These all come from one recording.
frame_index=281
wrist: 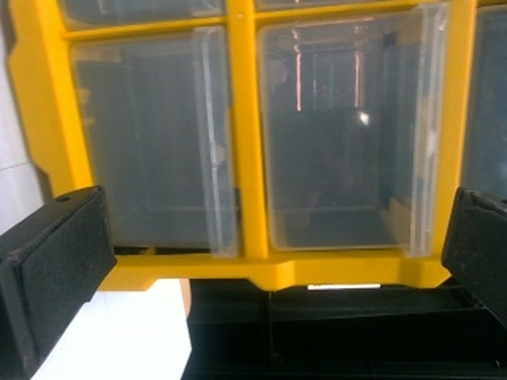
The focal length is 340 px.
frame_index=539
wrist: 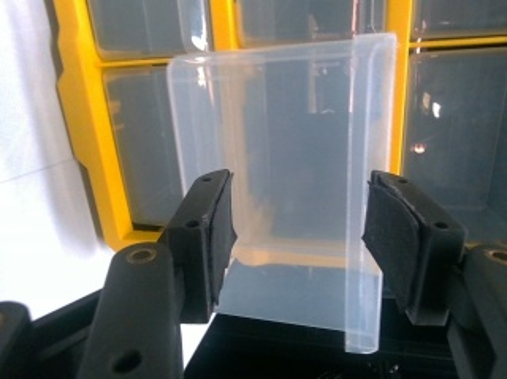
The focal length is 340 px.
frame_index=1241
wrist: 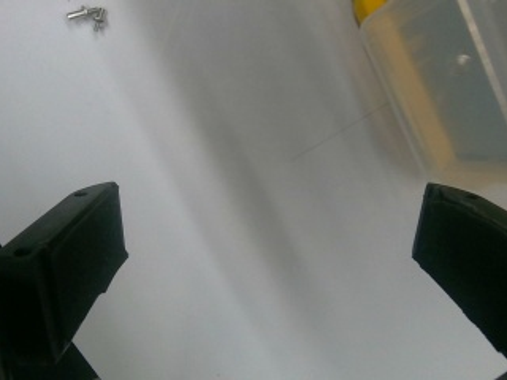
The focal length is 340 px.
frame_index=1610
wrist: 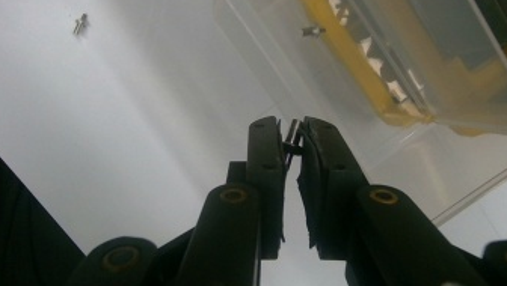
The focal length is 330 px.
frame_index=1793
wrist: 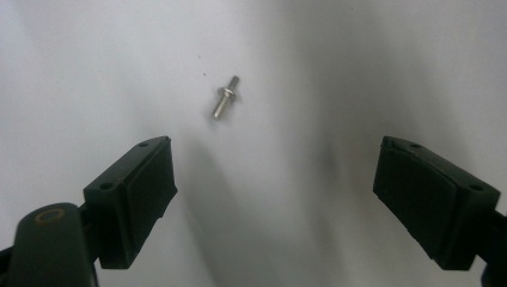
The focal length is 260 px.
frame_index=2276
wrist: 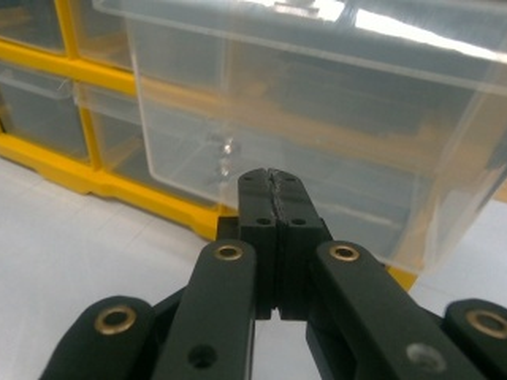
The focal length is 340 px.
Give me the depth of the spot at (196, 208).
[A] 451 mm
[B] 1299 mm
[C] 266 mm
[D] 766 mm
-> [C]
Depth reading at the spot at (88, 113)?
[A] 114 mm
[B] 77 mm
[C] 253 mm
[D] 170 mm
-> [C]
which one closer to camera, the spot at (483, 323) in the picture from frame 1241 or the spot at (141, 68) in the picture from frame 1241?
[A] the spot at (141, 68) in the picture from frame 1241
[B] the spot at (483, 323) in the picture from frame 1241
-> [B]
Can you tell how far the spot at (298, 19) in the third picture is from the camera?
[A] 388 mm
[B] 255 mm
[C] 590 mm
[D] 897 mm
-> [B]
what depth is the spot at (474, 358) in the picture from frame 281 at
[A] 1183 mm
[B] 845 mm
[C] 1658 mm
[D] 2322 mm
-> [A]
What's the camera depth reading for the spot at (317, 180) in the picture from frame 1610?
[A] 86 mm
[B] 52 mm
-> [A]
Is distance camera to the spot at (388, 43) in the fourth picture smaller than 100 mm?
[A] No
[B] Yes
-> [A]
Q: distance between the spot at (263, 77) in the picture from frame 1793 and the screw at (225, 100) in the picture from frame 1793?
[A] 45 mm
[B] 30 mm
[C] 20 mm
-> [C]
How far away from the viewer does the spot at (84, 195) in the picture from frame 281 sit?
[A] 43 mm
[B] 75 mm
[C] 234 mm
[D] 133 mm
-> [B]
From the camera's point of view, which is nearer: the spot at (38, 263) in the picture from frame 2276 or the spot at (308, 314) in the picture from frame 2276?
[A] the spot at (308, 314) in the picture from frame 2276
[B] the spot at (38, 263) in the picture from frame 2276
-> [A]
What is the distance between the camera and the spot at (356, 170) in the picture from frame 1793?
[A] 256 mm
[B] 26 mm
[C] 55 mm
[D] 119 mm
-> [D]
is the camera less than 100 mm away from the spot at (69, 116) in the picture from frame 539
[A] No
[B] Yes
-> [A]
